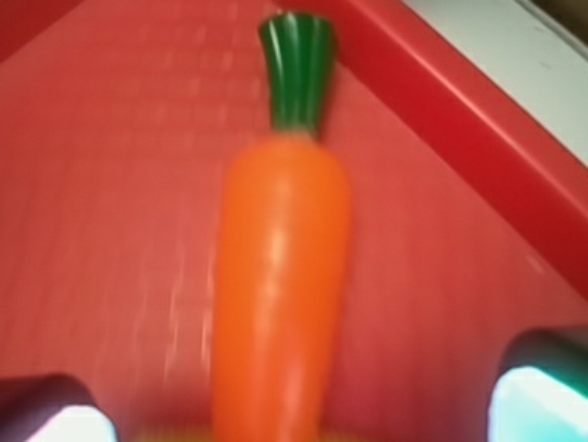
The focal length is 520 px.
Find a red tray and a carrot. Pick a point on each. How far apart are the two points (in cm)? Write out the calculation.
Red tray: at (36, 137), depth ≈ 13.6 cm
Carrot: at (288, 203), depth ≈ 10.9 cm
Gap across the image ≈ 7.1 cm
Depth gap = 13.6 − 10.9 = 2.7 cm
Distance = √(gap across the image² + depth gap²) = √(7.1² + 2.7²) = 7.6 cm
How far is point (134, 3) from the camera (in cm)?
14.8
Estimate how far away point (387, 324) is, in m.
0.125
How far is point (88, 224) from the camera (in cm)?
13.0
